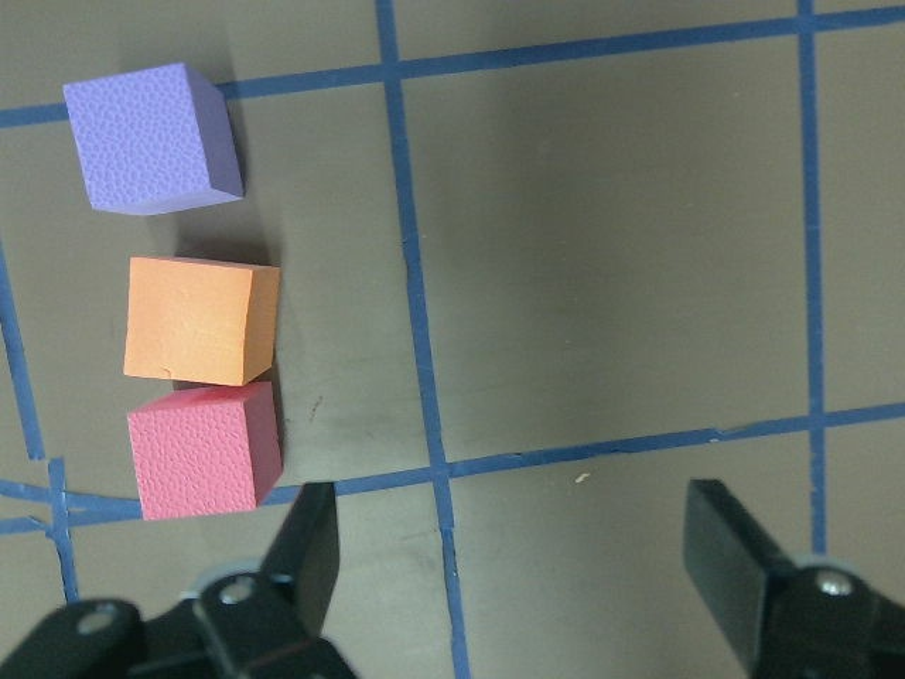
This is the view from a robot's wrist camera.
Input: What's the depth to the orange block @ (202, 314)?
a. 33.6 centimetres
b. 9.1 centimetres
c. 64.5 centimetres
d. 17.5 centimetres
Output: a
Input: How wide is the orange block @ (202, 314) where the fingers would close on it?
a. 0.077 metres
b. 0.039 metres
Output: a
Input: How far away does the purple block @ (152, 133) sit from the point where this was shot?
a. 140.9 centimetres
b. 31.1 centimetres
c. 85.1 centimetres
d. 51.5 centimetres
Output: b
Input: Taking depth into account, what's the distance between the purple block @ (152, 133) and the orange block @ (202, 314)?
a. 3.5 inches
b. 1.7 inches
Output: a
